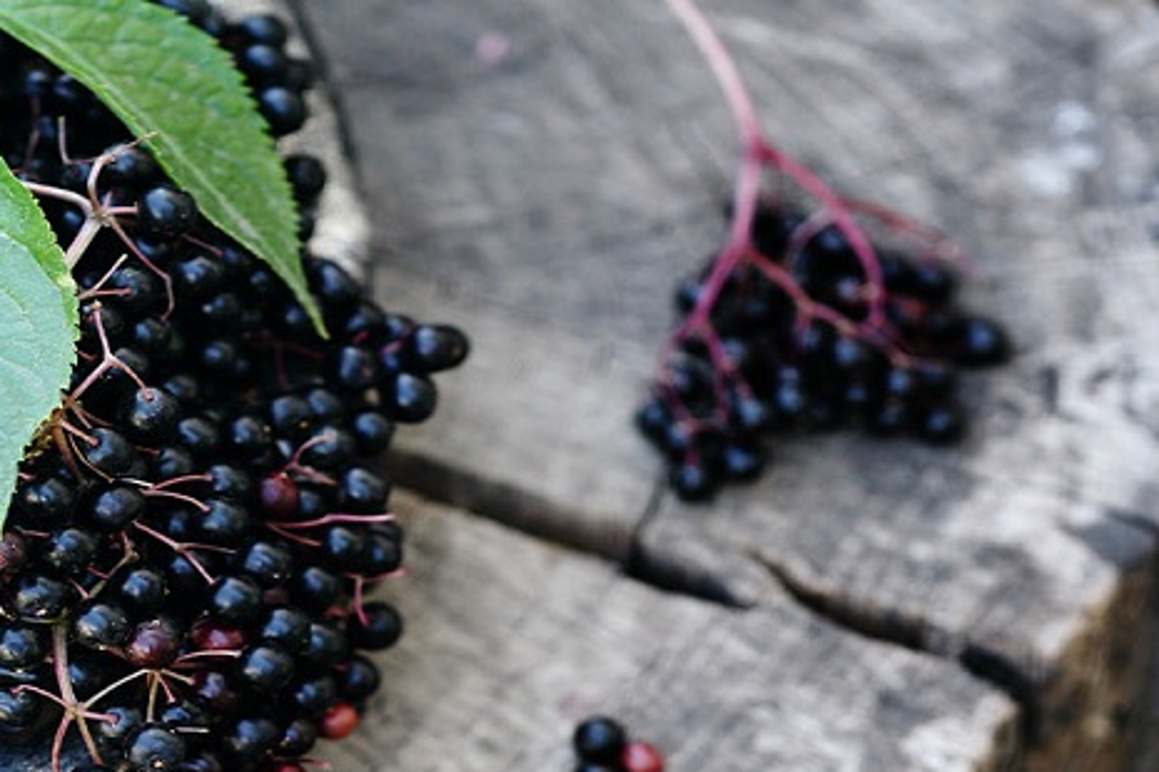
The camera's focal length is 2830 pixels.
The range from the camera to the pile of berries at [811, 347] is 35 centimetres.
